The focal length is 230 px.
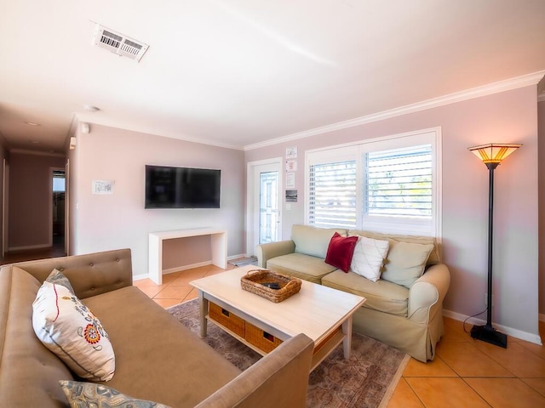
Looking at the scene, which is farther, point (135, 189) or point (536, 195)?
point (135, 189)

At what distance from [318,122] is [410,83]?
1317 millimetres

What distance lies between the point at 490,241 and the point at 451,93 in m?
1.53

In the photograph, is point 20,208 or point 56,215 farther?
point 56,215

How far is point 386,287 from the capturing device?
7.09ft

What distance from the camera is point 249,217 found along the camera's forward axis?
193 inches

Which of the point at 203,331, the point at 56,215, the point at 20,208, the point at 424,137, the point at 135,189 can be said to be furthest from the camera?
the point at 56,215

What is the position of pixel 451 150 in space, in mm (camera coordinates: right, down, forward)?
(1912, -577, 2498)

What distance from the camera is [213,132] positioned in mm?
3877

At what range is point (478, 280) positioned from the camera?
2.36 metres

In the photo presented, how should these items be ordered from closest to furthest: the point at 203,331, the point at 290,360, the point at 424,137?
the point at 290,360, the point at 203,331, the point at 424,137

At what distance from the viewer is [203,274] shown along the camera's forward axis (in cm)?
383

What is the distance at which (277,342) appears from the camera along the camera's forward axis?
1538mm

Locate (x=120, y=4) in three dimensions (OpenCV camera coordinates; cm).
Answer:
(-88, -115, 135)

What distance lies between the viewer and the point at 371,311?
2.09m

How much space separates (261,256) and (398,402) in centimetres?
196

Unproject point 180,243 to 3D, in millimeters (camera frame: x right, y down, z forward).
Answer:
(-1581, 684, 4047)

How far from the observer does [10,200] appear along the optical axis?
543 cm

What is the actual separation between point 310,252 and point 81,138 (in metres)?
3.45

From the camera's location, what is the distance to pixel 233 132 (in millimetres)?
3863

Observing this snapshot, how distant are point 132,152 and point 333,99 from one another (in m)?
2.96

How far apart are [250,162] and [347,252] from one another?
2.91 metres

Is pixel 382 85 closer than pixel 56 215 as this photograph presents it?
Yes
